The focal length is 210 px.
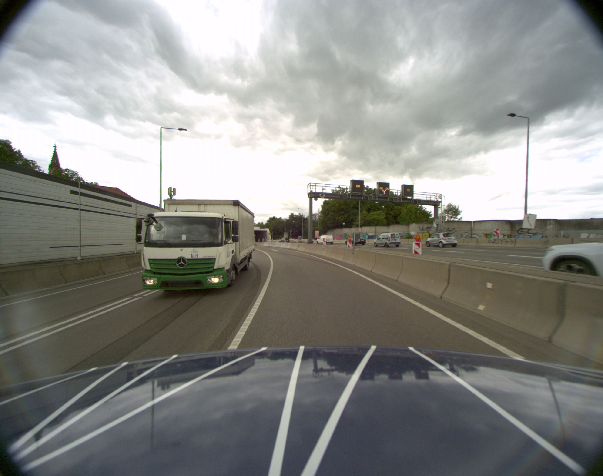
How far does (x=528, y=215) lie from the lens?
719 inches

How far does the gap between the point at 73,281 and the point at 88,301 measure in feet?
15.3

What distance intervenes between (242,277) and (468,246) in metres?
21.7

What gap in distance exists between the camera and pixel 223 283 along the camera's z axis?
20.1 ft

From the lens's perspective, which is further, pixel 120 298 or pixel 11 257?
pixel 11 257

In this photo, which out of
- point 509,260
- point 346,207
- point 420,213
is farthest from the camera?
point 346,207

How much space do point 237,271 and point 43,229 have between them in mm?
9695

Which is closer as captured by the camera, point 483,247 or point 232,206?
point 232,206

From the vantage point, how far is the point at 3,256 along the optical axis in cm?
826

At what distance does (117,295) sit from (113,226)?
9613 mm

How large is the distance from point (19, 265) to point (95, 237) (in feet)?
12.9

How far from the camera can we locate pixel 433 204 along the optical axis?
90.4ft

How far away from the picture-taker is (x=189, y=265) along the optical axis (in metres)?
7.05

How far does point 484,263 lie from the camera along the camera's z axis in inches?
412

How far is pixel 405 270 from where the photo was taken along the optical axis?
6531mm

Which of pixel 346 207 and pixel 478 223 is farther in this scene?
pixel 346 207

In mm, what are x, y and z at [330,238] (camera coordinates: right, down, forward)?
(5756, -321, 43214)

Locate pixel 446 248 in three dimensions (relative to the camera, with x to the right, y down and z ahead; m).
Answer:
(14.76, 0.81, 21.69)

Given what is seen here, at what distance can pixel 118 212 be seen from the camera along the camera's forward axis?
47.3 ft

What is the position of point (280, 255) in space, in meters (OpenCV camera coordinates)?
(-2.14, 1.43, 20.65)

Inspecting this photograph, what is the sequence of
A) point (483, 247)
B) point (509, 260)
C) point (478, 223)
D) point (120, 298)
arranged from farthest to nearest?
point (478, 223)
point (483, 247)
point (509, 260)
point (120, 298)

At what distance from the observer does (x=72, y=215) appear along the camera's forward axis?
1100 cm

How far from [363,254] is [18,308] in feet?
39.0
